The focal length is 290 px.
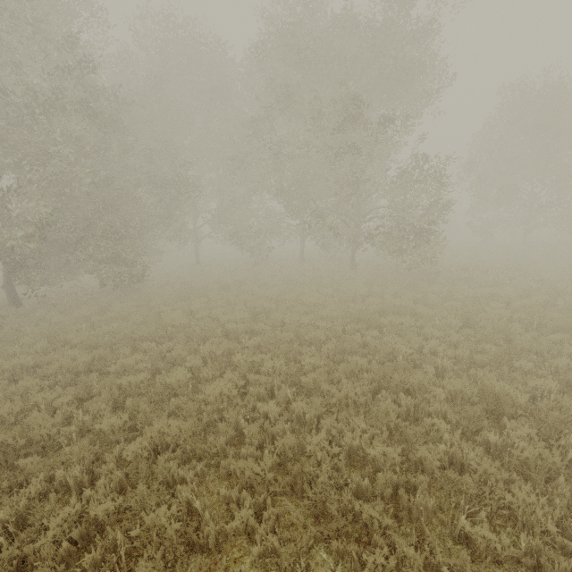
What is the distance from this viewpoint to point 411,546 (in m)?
3.23

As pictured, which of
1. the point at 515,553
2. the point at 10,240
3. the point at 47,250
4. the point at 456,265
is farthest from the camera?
the point at 456,265

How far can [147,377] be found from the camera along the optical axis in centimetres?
743

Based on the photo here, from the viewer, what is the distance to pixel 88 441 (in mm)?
5324

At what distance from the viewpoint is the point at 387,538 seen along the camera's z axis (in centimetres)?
361

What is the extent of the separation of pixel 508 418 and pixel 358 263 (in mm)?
14525

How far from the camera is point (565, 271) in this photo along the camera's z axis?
50.0 feet

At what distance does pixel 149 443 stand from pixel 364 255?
22.6 meters

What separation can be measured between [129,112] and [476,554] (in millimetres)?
18582

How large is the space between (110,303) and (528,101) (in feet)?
93.2

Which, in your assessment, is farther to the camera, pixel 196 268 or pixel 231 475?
pixel 196 268

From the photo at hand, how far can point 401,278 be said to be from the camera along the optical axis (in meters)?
15.0

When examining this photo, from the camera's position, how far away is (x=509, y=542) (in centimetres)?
347

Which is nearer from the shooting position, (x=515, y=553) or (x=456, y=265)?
(x=515, y=553)

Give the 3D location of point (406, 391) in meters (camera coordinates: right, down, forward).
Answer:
(2.72, 2.38, 6.48)

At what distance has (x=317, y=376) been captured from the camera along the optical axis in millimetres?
6250

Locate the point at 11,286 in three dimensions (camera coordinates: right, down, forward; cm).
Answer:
(-1433, 2, 1491)

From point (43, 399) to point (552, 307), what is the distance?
1568cm

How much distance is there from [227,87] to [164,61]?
4.69 meters

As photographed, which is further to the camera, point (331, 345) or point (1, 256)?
point (1, 256)

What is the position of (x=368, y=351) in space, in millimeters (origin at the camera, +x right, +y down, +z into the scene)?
(2389, 1899, 8266)

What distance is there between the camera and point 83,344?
31.0 feet

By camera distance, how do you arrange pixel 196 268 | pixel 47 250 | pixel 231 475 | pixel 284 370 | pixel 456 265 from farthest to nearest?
1. pixel 196 268
2. pixel 456 265
3. pixel 47 250
4. pixel 284 370
5. pixel 231 475
